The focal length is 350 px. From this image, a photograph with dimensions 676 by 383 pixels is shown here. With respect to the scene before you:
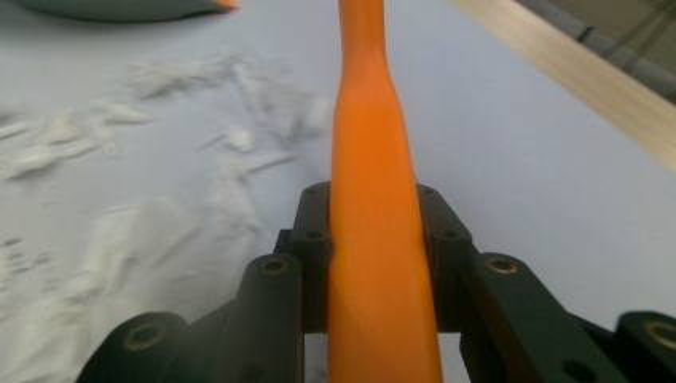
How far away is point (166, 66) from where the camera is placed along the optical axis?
0.202 meters

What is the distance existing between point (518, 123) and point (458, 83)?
0.145 ft

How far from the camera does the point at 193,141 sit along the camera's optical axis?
0.174 m

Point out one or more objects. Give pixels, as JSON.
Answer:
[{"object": "orange handle", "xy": [373, 160]}]

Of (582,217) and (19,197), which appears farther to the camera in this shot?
(582,217)

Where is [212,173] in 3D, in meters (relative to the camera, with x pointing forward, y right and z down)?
(0.165, -0.059, -0.008)

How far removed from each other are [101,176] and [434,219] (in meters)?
0.152

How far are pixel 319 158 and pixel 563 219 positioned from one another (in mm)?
125

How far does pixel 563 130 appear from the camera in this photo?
0.677 feet

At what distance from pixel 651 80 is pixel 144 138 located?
1.406m

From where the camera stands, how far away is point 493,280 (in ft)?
0.211

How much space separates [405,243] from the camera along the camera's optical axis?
0.078 meters

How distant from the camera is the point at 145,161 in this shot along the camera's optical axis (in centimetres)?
16.5

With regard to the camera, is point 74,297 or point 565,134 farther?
point 565,134

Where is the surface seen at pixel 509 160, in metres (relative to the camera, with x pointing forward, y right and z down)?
(0.189, 0.094, -0.017)

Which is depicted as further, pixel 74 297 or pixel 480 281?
pixel 74 297

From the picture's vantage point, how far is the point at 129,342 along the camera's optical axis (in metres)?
0.055

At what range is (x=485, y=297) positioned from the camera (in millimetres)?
62
